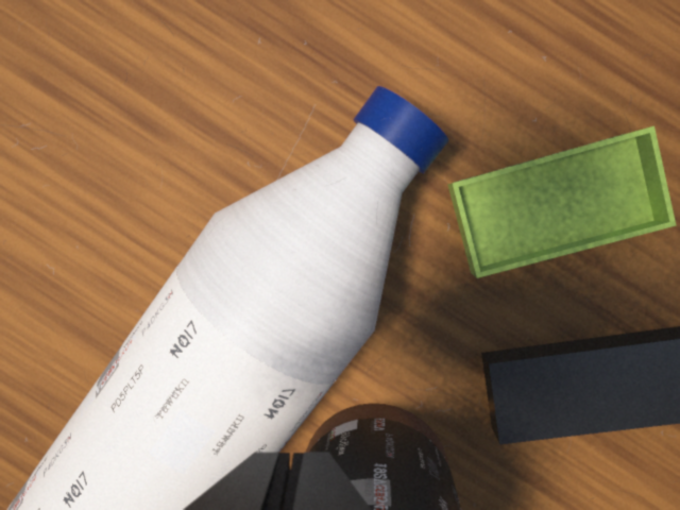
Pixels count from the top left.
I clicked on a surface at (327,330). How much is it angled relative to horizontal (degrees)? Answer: 35
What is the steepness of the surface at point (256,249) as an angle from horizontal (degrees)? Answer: 34
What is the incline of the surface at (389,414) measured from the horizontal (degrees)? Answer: 90
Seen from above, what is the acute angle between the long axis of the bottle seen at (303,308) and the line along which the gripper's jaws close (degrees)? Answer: 53
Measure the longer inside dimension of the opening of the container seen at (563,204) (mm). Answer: 71
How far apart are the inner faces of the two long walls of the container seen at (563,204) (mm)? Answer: 34
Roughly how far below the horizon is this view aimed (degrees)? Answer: 82
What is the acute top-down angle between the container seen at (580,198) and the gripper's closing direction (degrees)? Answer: 16
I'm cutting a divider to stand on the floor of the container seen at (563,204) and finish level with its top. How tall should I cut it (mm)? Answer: 11
